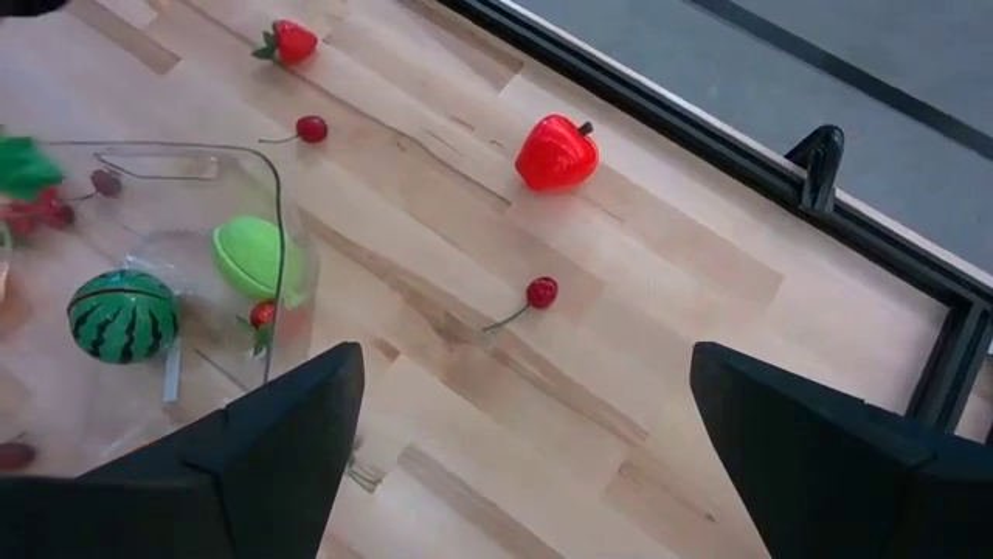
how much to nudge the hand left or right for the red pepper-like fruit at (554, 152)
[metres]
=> right by 0.032 metres
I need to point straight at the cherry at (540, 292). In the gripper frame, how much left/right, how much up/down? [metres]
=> right by 0.022 metres, down by 0.084 metres
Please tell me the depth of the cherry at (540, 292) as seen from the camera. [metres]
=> 0.368 metres
